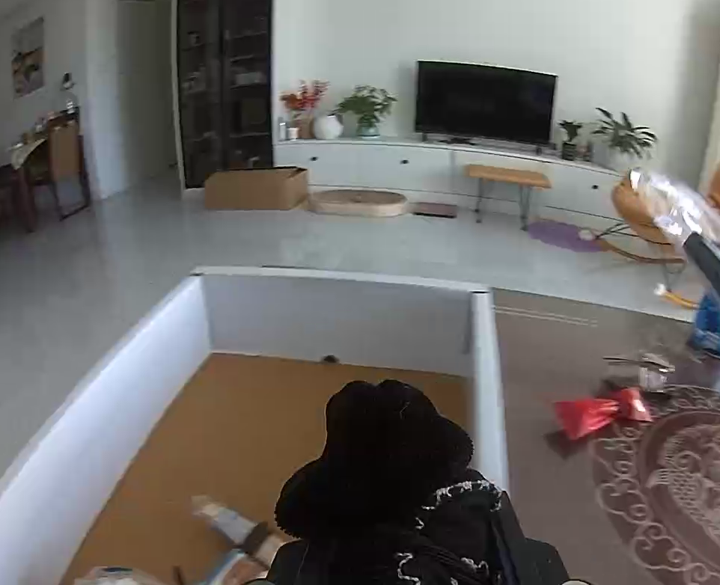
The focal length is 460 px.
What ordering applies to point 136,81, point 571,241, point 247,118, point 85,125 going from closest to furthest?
point 571,241
point 247,118
point 85,125
point 136,81

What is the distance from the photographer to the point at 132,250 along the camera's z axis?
250.9cm

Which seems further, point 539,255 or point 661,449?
point 539,255

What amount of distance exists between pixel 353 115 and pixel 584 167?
153.0cm

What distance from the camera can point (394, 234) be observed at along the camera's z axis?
8.035ft

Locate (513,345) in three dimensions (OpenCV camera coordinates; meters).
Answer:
(0.185, 0.062, 0.535)

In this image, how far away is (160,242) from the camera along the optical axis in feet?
8.456

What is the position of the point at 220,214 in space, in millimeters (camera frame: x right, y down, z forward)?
(-925, -543, 2951)

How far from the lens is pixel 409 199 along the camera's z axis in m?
2.951

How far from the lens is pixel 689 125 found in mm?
2362

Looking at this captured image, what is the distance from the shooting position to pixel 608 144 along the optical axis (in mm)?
2570

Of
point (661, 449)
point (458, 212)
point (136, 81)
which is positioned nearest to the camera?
point (661, 449)

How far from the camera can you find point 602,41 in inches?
93.23

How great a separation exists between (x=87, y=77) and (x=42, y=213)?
1.299 m

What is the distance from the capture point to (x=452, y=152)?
9.111ft

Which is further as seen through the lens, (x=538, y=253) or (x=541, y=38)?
(x=541, y=38)

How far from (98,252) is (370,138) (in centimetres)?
188.3

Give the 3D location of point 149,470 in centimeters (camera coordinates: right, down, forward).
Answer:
(-18.9, 14.5, 35.1)

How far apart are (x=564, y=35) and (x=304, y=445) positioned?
3051 mm

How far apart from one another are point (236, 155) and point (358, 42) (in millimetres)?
1180

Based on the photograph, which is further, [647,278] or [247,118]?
[247,118]

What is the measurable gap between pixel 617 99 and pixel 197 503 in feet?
10.331

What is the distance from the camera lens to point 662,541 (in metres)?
0.271
